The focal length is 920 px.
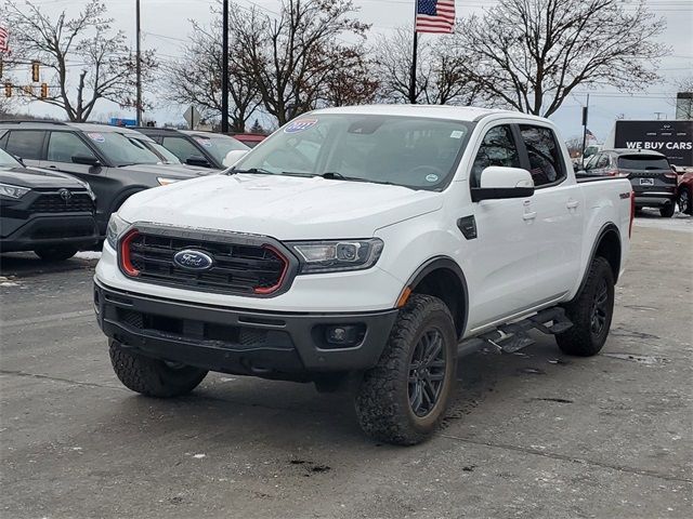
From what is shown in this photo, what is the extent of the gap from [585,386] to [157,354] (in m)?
3.12

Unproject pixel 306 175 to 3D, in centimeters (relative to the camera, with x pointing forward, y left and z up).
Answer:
(554, 24, 50)

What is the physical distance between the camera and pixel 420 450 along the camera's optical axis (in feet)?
15.8

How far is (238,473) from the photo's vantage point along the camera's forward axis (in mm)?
4387

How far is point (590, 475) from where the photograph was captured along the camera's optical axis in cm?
452

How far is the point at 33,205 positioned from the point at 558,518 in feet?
26.7

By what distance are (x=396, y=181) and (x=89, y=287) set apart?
5643 millimetres

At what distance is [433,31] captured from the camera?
2503 centimetres

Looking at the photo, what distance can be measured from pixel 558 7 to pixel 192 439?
3693cm

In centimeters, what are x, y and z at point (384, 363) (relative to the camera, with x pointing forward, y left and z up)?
(459, -19, -52)

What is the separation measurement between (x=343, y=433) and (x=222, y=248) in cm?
132

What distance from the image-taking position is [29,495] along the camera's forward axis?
405 cm

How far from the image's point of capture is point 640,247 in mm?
16266

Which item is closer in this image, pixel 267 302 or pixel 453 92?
pixel 267 302

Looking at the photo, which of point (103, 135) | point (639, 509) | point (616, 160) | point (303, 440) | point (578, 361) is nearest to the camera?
point (639, 509)

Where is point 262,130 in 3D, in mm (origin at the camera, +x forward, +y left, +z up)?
(57562, 5239, 8078)

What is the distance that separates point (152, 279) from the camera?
464 centimetres

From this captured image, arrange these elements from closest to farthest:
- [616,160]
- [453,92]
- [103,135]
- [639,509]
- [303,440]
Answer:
[639,509], [303,440], [103,135], [616,160], [453,92]

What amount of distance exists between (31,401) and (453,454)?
2553 millimetres

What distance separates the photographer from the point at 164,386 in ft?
18.1

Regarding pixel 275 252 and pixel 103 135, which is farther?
pixel 103 135

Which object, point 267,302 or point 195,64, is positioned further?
point 195,64

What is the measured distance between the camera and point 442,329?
16.1ft
